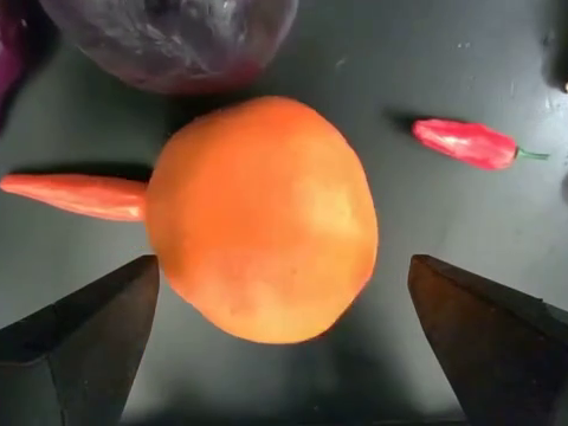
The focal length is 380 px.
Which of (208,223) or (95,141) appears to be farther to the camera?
(95,141)

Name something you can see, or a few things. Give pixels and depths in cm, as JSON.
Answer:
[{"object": "red chilli", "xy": [468, 140], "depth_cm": 15.7}, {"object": "slim orange vegetable", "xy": [70, 195], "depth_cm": 12.6}]

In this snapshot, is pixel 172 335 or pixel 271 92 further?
pixel 172 335

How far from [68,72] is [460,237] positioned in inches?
7.27

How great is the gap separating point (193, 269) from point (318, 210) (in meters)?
0.04

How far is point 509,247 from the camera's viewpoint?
206mm

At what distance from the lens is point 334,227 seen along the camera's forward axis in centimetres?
9.7

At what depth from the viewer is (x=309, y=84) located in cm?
14.6

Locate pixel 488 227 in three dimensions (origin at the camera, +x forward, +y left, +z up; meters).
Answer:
(0.197, -0.101, -0.007)

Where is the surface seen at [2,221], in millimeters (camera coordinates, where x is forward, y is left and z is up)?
(138, 107, -3)

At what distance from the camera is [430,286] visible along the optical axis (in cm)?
9.9

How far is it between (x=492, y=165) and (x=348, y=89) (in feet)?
0.23

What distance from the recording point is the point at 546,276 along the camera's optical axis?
22.2 cm

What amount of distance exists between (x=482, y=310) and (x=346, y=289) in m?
0.03

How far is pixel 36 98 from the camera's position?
0.12 m

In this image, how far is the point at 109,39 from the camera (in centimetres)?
7.9

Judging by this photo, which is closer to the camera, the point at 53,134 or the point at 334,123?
the point at 53,134

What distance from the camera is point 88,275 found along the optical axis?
15.5 cm
